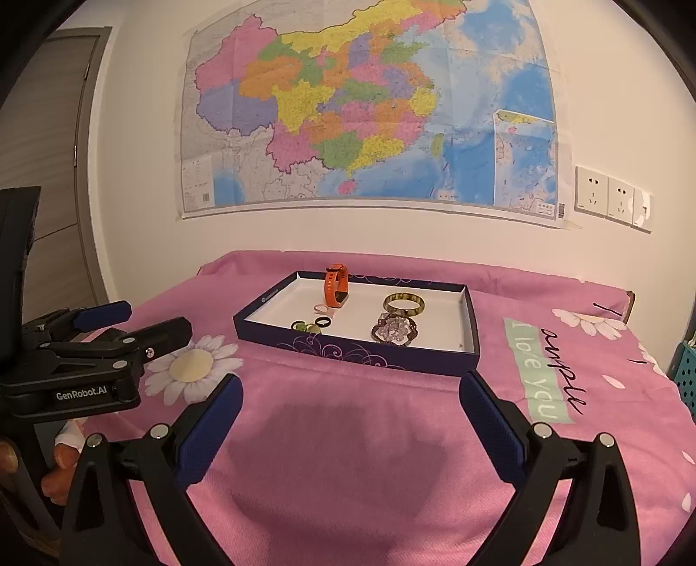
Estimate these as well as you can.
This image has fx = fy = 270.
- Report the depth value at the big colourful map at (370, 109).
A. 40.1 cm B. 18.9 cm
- A
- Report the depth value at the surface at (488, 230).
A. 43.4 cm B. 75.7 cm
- A
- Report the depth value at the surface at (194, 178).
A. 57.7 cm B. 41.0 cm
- A
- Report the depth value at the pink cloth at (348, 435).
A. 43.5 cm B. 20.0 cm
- B
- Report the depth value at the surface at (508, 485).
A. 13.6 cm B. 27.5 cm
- A
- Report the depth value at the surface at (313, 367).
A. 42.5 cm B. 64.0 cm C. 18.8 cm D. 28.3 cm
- D
